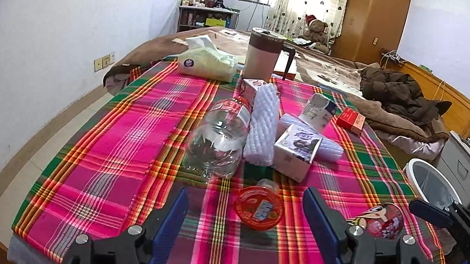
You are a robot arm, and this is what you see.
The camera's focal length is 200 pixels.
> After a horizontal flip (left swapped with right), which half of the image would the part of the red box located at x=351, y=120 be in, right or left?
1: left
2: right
1
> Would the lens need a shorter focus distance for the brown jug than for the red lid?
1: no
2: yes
1
